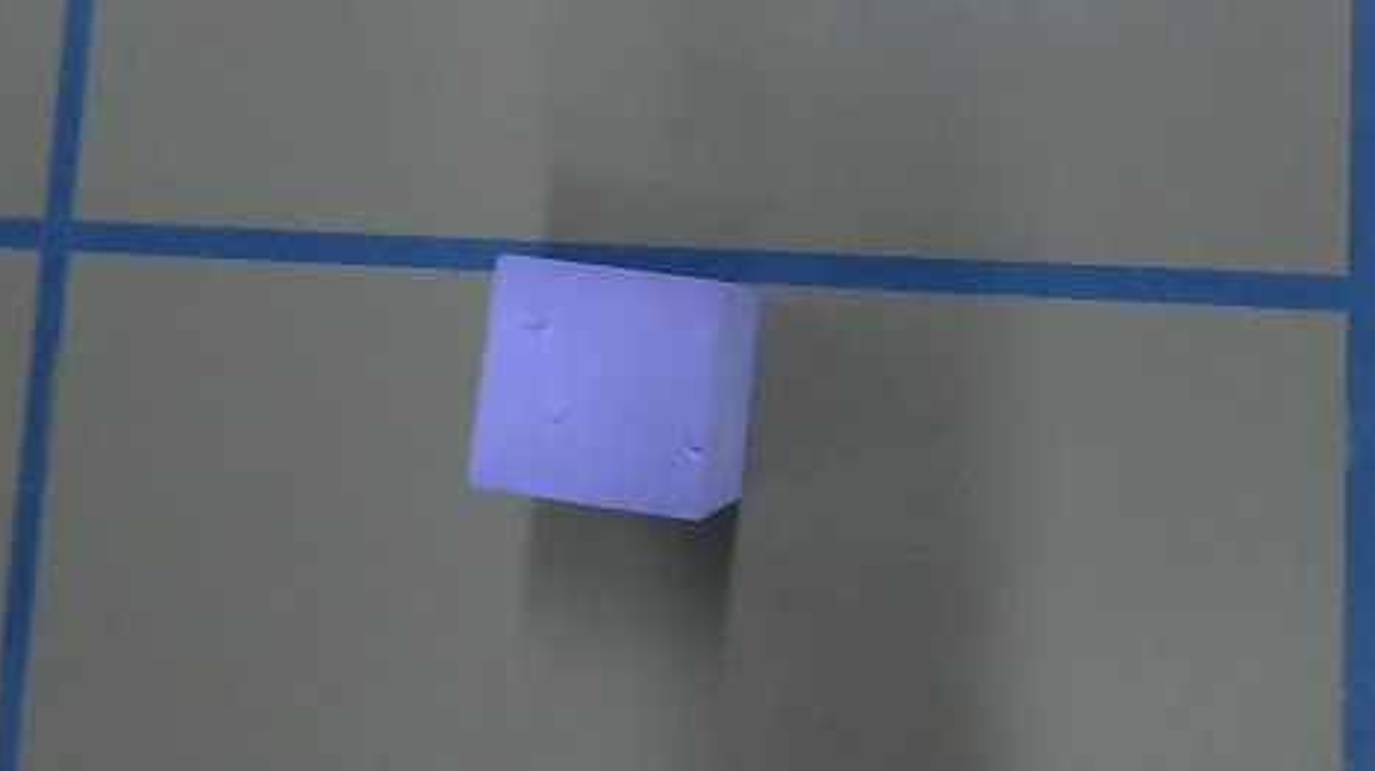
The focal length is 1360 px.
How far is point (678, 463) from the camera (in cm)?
35.6
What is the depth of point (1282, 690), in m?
0.387
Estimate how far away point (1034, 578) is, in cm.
40.0
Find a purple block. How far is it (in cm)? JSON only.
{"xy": [610, 389], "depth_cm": 36.0}
